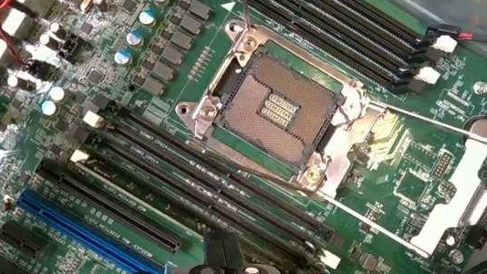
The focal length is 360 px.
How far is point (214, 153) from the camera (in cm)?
20.7
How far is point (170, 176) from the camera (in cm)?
20.5
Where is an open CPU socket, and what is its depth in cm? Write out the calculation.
Location: (282, 106)
Endpoints: (246, 167), (311, 55)
Apparent size = √((311 - 246)² + (167 - 55)²) = 129 px
Real size ≈ 7.6 cm
Distance from the camera = focal length · real size / apparent size = 360 · 7.6 / 129 = 21.2 cm
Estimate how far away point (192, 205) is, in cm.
20.6
